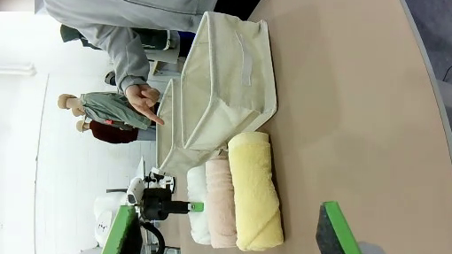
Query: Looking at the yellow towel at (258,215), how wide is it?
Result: around 3.0 in
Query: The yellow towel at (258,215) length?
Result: around 8.2 in
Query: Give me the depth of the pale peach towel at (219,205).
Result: around 27.4 in
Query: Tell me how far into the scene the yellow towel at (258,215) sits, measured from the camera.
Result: around 20.9 in
